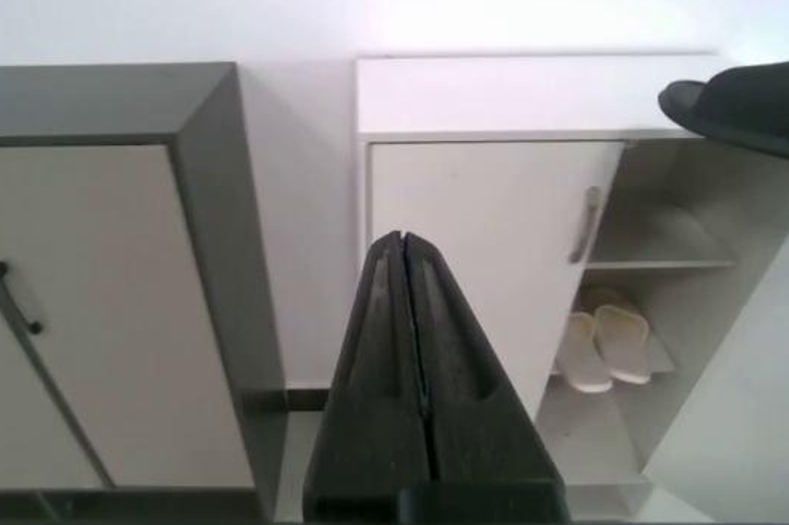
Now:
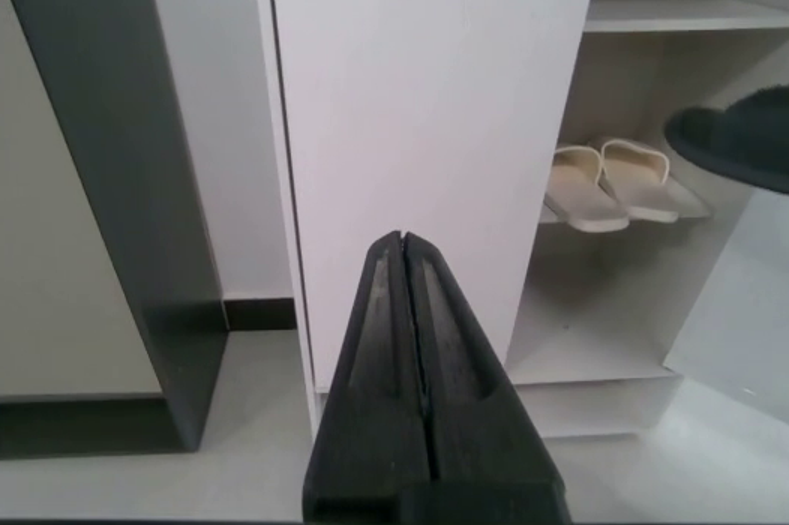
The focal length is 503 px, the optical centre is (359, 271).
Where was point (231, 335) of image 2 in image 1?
[291, 415]
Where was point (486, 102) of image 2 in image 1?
[510, 330]
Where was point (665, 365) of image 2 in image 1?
[642, 474]
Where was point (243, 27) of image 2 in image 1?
[321, 210]
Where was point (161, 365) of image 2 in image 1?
[256, 469]
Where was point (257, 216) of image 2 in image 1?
[319, 331]
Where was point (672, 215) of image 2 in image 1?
[645, 378]
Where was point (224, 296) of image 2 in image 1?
[287, 385]
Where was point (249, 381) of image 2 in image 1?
[309, 459]
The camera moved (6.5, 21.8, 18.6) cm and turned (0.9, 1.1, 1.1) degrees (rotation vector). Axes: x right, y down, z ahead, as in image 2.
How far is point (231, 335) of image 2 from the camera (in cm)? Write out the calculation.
Same point in image 1: (291, 415)
Lens distortion: small
With the camera's turn undone = (291, 415) rotated by (-0.9, -1.1, -1.1) degrees = (284, 425)
Shift in y = 425 - 335 = 90 px
Pixels from centre = 425 - 271 = 154 px
Depth = (focal length * move down - pixels from centre * move ahead) / shift = (503 * 21.8 - 154 * 18.6) / 90 = (10965.4 - 2864.4) / 90 = 8101 / 90 = 90.0 cm
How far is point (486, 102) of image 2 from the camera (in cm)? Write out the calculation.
Same point in image 1: (510, 330)
Lens distortion: small
With the camera's turn undone = (510, 330) rotated by (-0.9, -1.1, -1.1) degrees = (501, 335)
Shift in y = 335 - 102 = 233 px
Pixels from centre = 335 - 271 = 64 px
Depth = (focal length * move down - pixels from centre * move ahead) / shift = (503 * 21.8 - 64 * 18.6) / 233 = (10965.4 - 1190.4) / 233 = 9775 / 233 = 42.0 cm
